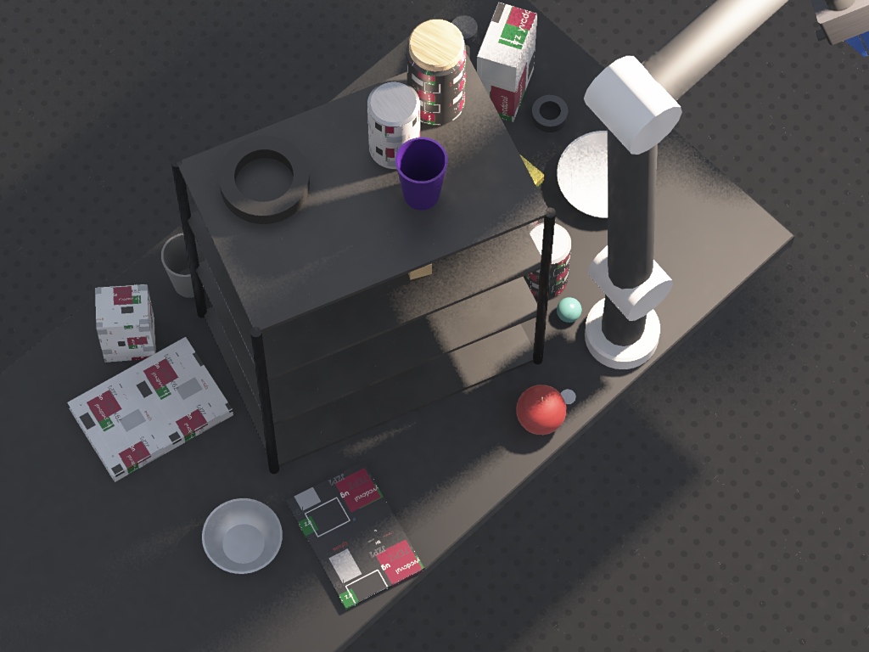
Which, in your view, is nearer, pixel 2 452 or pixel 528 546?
pixel 2 452

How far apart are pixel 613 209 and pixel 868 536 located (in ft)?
4.468

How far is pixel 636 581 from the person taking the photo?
4.775 m

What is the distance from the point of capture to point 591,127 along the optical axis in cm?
423.1

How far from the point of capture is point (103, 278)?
5009mm

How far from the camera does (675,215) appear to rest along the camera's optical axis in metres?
4.170

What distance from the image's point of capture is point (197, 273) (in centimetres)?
396.8

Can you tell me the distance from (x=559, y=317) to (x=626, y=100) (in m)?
0.745

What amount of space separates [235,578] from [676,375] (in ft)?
4.087

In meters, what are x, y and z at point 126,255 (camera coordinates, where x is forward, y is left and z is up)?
(5.028, 0.543, 0.124)

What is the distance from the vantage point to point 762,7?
3544mm

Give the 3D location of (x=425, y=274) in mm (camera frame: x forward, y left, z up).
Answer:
(3778, 12, 68)

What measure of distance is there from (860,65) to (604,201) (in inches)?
46.58

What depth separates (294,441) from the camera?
401.0 centimetres

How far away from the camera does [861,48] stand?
12.581 ft

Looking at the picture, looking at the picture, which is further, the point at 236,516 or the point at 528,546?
the point at 528,546
